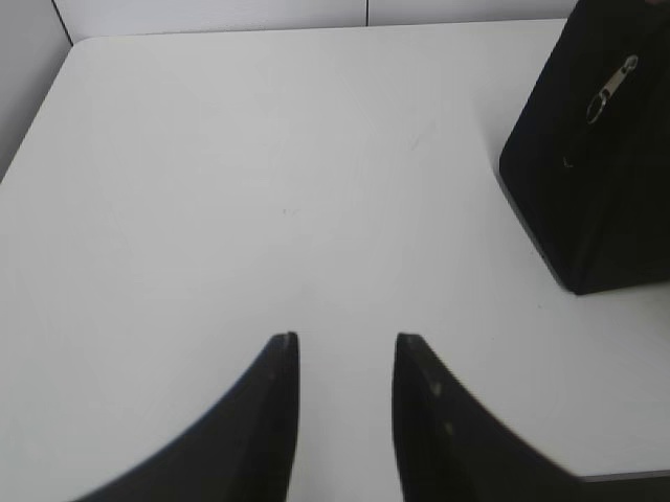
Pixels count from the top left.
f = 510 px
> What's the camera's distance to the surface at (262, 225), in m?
0.472 metres
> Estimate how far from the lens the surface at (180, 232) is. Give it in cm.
46.6 centimetres
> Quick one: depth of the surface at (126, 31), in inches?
27.8 inches
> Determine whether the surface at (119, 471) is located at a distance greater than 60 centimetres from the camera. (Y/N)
N
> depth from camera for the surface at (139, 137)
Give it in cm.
55.9 centimetres
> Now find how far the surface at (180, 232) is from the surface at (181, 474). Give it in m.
0.419 metres
